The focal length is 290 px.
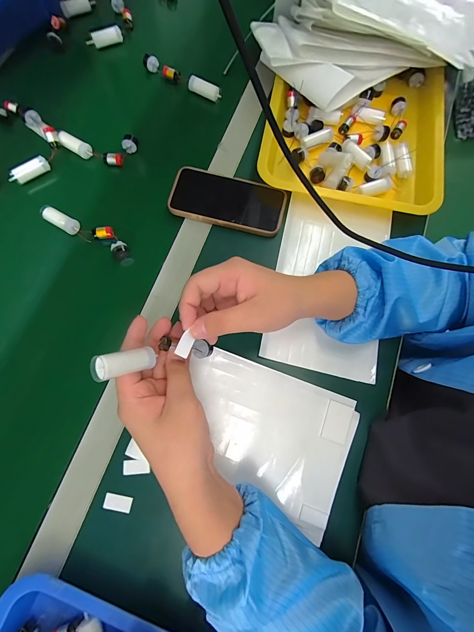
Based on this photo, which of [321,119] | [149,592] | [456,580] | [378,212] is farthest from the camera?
[321,119]

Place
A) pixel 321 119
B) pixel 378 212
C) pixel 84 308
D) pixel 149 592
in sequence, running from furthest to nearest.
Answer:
pixel 84 308 → pixel 321 119 → pixel 378 212 → pixel 149 592

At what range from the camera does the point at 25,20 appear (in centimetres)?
52.1

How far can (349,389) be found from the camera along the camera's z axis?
1.190 ft

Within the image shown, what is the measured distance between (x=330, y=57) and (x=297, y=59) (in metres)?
0.05

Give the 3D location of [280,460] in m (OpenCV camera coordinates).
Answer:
(0.051, 0.169, 0.342)

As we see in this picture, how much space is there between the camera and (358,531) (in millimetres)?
330

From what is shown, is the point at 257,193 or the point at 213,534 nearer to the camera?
the point at 213,534

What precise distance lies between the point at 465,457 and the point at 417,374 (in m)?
0.11

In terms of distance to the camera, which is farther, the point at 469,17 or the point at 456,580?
the point at 469,17

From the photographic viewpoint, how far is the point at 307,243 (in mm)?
422

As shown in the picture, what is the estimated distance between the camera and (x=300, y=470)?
0.34m

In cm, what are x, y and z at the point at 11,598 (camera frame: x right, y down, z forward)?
(-22.0, 27.6, 28.5)

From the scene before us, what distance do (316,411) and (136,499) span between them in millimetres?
232

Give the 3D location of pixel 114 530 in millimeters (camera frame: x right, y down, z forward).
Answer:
(-133, 233, 317)

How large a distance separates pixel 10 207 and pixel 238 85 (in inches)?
16.68

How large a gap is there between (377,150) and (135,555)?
607 mm

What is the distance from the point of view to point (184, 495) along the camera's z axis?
0.24 metres

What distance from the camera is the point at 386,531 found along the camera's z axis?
0.27 meters

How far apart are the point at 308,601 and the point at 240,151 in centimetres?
54.0

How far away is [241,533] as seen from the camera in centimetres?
24.1

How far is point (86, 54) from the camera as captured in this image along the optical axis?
0.52 m

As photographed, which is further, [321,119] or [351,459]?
[321,119]
